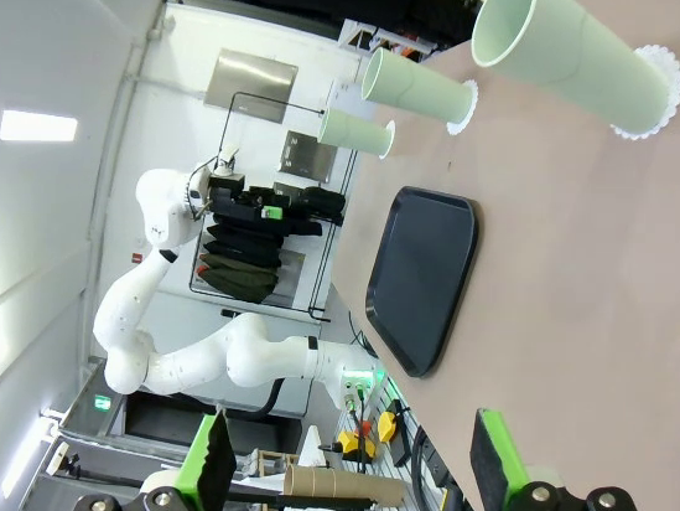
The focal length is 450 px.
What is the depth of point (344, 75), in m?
4.098
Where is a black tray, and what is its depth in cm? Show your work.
Position in the image: (427, 248)
Edge pixels: (395, 357), (443, 194)
Apparent span = sqrt((443 - 395)^2 + (357 - 194)^2) = 170 px
Actual span: about 26.6 cm
Depth = focal length * actual span / apparent span = 450 * 26.6 / 170 = 70.4 cm
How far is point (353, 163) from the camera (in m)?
4.339
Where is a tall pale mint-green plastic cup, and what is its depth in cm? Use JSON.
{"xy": [534, 35], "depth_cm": 24.1}
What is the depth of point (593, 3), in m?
0.368
